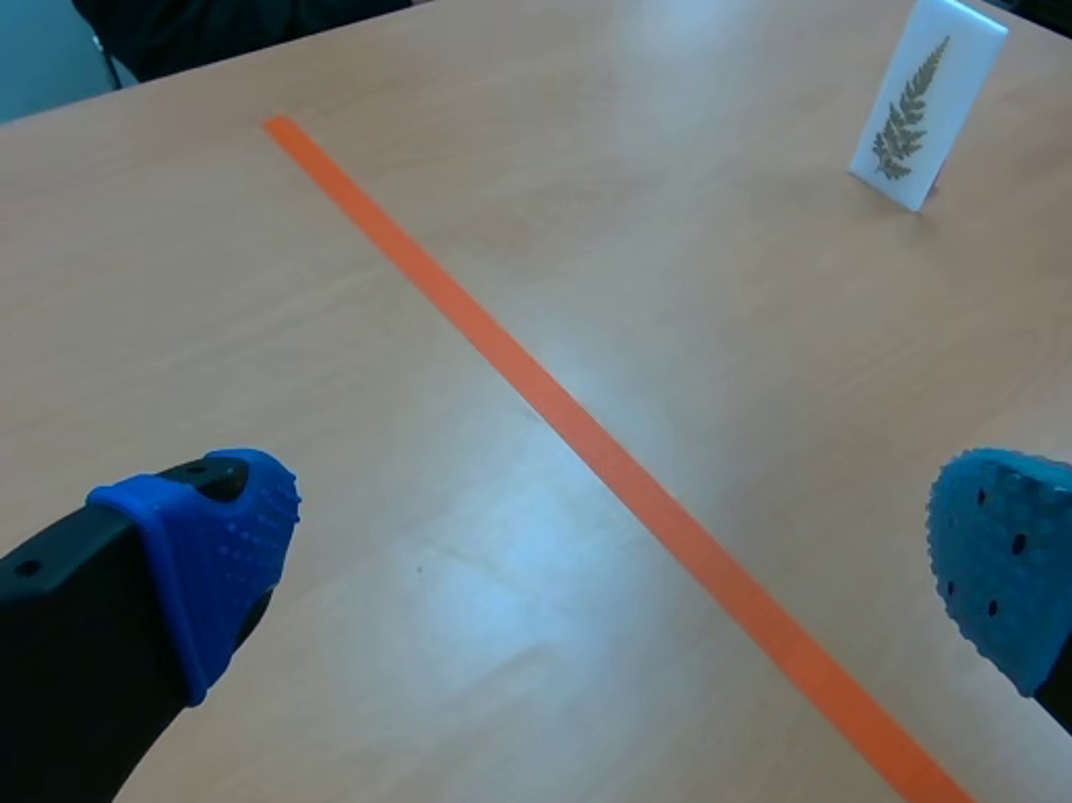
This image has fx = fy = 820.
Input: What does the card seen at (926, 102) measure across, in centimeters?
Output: 5.5 cm
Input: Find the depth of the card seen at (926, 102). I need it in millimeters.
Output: 469 mm
